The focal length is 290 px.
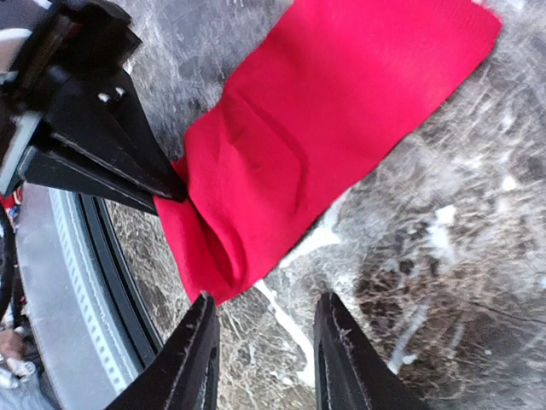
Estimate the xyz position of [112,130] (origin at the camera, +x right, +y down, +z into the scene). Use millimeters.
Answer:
(-61, -30, 104)

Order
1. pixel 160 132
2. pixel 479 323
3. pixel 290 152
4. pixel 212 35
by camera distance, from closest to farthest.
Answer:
pixel 479 323 → pixel 290 152 → pixel 212 35 → pixel 160 132

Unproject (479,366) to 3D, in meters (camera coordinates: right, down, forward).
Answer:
(0.077, 0.057, 0.074)

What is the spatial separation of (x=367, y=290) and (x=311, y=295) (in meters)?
0.023

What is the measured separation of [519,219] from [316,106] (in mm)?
85

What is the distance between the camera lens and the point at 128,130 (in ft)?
0.451

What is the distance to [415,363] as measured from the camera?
8.8cm

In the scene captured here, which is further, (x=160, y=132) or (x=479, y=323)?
(x=160, y=132)

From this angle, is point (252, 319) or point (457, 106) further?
point (252, 319)

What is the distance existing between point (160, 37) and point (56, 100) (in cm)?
12.3

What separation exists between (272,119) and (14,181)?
0.120 metres

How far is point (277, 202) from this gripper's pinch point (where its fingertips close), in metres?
0.046

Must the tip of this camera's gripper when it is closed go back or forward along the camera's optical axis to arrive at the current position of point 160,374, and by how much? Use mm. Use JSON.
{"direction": "back", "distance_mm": 35}

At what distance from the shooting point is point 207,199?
134 mm

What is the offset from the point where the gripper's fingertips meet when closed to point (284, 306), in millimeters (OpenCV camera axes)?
(7, 13, 40)

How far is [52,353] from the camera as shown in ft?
1.195

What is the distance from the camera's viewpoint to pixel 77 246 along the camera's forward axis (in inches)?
9.71

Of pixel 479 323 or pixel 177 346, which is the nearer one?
pixel 177 346

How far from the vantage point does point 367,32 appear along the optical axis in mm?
94

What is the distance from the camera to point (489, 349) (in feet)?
0.239

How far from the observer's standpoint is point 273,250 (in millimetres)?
118

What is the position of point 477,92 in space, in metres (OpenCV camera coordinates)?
(0.073, -0.039, 0.076)

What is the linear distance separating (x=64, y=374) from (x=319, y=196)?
48.4 cm

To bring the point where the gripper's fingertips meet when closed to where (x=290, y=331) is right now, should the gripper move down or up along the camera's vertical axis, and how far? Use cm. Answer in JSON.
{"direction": "down", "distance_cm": 2.4}

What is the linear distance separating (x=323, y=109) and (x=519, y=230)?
84 millimetres

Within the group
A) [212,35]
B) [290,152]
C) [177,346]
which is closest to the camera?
[177,346]

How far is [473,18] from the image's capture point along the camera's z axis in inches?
2.80
